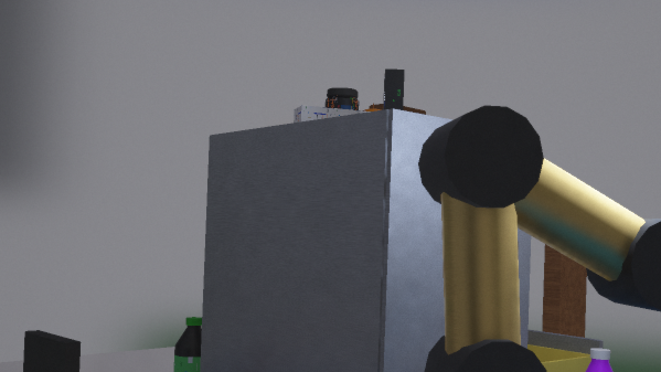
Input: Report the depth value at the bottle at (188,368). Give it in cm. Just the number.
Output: 140.6
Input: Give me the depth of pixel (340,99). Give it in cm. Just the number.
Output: 142.8
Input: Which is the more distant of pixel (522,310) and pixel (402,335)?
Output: pixel (522,310)
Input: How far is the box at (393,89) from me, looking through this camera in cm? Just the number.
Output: 115.0
